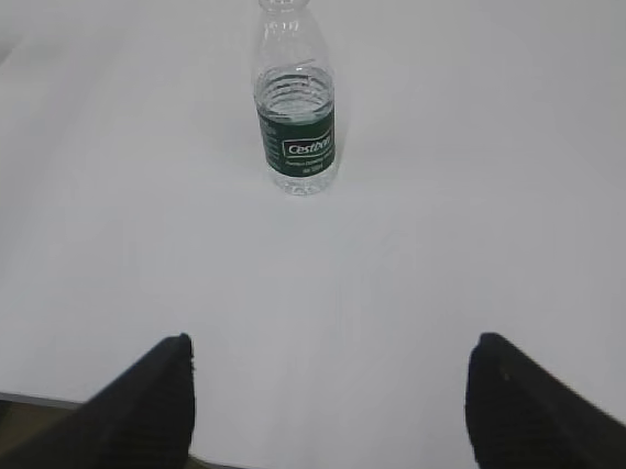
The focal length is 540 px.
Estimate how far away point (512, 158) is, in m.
0.468
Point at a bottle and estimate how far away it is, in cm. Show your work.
Location: (296, 111)
Edge pixels: (253, 96), (334, 93)
Apparent size = sqrt((334 - 253)**2 + (96 - 93)**2) = 81 px
Actual size ~ 5.9 cm
Distance = focal length * actual size / apparent size = 540 * 5.9 / 81 = 39.3 cm
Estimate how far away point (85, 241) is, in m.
0.428
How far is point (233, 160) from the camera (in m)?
0.479
